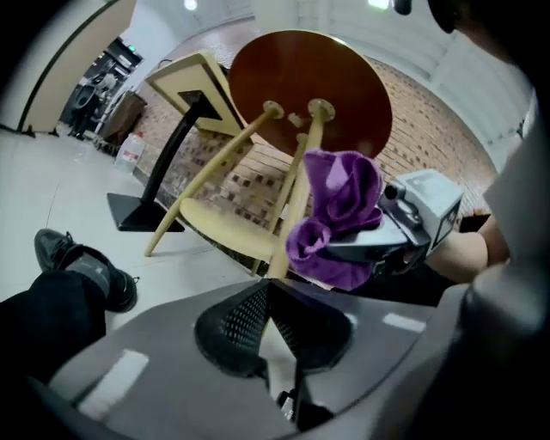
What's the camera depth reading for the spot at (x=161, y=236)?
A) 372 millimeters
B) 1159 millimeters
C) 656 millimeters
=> A) 372 millimeters
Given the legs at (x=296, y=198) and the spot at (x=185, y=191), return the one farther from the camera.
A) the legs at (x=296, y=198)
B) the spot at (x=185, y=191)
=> B) the spot at (x=185, y=191)
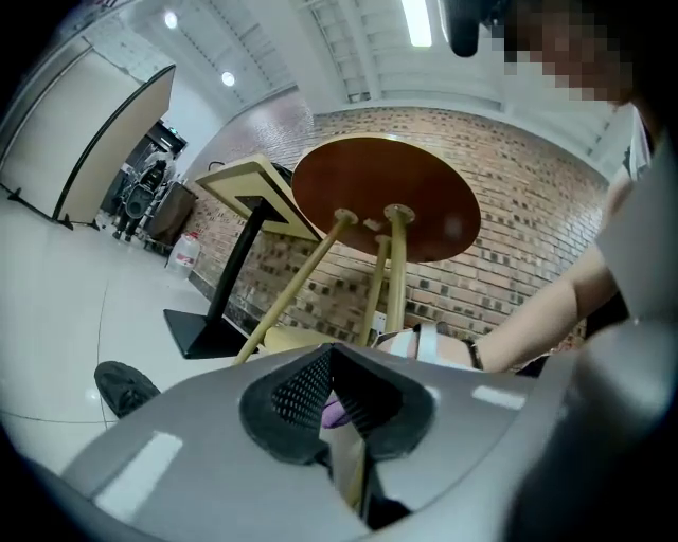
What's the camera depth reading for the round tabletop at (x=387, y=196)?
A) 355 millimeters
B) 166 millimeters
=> A) 355 millimeters
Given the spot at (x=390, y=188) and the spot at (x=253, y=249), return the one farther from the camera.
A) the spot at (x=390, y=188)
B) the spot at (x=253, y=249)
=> B) the spot at (x=253, y=249)
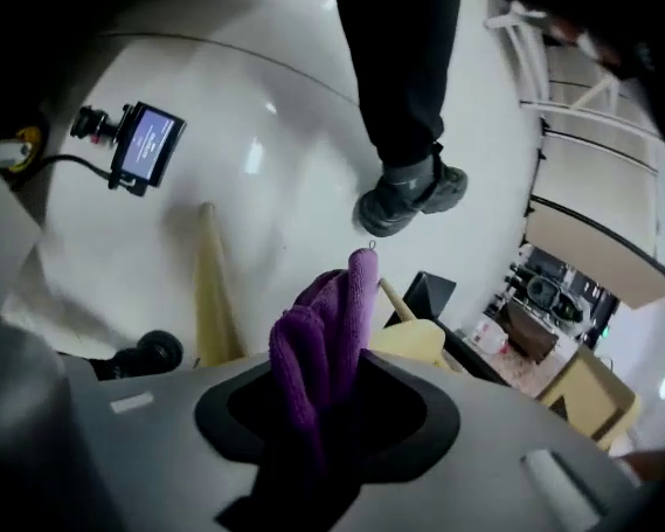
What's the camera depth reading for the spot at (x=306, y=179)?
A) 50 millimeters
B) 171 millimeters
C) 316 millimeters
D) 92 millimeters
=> C) 316 millimeters
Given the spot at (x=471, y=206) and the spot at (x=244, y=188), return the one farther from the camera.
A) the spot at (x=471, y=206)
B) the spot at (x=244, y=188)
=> A) the spot at (x=471, y=206)
